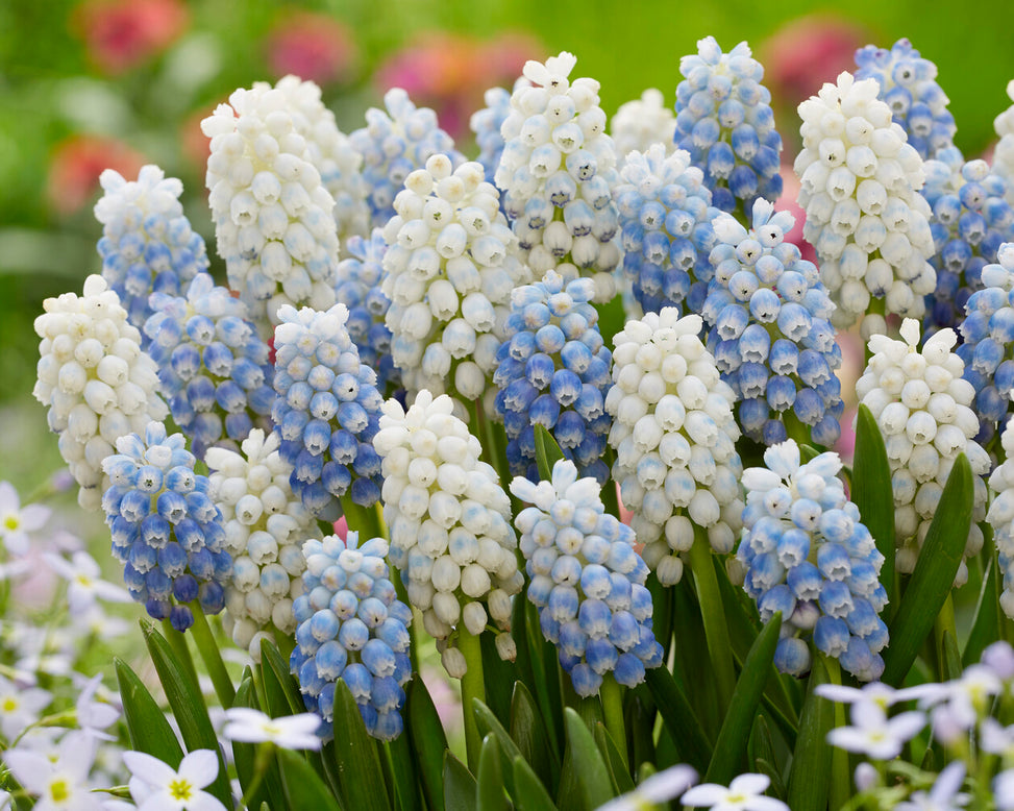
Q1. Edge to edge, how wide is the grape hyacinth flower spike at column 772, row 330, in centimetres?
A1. 2.7 centimetres

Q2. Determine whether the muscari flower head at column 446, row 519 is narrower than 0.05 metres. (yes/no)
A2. Yes

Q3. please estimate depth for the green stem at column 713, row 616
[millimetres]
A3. 403 millimetres

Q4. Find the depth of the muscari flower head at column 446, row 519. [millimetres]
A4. 373 millimetres

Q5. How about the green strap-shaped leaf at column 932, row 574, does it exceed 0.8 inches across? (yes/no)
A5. No

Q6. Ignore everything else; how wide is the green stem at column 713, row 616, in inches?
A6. 0.2 inches

